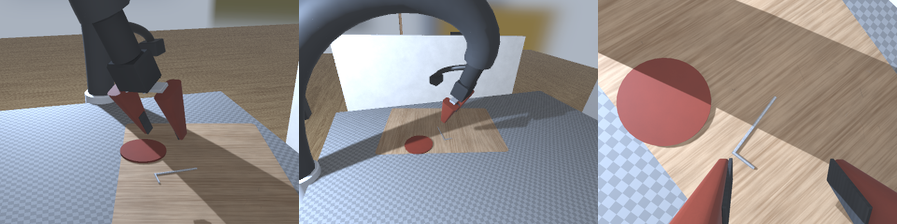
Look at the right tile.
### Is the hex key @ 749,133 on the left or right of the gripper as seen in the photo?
left

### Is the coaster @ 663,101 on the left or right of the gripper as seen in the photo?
left

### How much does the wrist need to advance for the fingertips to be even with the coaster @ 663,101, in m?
0.086

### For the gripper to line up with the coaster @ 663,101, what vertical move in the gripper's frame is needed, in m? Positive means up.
+0.022

